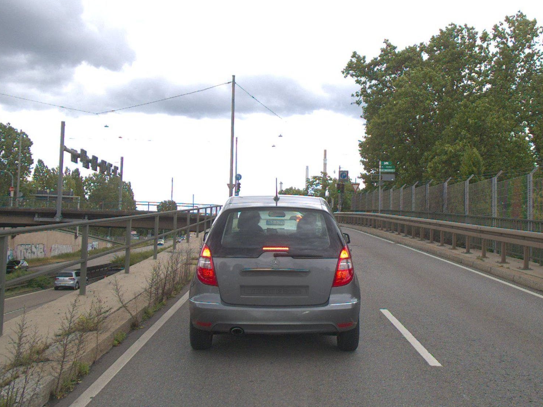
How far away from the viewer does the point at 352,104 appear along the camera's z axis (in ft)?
144

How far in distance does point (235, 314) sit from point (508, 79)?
38270 millimetres

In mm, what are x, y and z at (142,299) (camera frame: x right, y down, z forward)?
(-1713, 1216, 7941)

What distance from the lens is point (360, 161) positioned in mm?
43618

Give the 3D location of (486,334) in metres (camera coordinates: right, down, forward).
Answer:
(2.59, 1.51, 7.03)

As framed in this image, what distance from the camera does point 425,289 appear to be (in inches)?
411

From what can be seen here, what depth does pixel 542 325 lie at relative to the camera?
750 centimetres

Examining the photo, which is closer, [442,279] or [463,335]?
[463,335]

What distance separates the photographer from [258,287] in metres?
5.76

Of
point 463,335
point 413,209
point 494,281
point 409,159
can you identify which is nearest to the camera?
point 463,335

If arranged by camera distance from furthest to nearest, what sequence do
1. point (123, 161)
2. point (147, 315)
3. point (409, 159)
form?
point (123, 161) → point (409, 159) → point (147, 315)

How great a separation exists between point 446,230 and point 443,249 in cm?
124

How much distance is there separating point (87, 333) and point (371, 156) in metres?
36.9

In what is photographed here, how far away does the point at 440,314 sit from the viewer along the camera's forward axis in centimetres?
815

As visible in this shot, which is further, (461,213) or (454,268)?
(461,213)

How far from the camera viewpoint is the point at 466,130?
3235cm

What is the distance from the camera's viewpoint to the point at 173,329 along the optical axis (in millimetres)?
7033

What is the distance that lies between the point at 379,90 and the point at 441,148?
15111mm

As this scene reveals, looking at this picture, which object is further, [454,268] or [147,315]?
[454,268]

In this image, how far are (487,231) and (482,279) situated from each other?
3645 millimetres

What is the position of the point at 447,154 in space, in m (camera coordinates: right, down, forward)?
(9.46, -2.53, 31.36)

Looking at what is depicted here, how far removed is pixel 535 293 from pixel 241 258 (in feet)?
21.9

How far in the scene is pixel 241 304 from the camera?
5697mm
